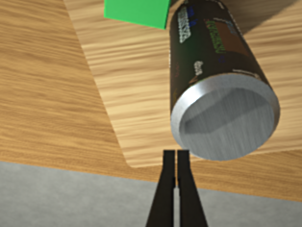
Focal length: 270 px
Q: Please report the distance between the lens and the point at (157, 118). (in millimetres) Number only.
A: 291
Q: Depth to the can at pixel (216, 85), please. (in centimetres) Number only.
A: 11.2
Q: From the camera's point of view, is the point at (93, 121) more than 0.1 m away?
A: Yes
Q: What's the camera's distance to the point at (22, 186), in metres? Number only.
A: 1.363
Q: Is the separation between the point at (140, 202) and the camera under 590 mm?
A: No
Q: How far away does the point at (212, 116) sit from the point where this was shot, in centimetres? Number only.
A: 12.0
